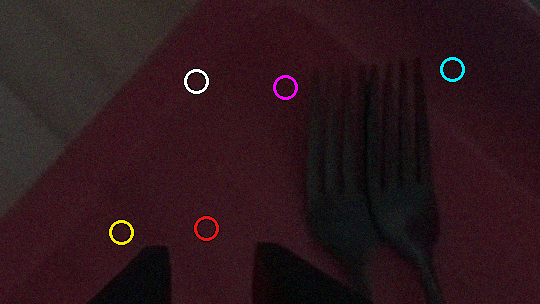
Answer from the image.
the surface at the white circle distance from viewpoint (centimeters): 23.7
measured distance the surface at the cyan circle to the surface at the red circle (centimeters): 10.4
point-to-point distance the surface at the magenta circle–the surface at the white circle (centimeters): 3.3
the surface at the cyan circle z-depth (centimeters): 24.6
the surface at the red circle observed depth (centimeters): 22.9
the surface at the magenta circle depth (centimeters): 24.6
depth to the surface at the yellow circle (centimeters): 22.1
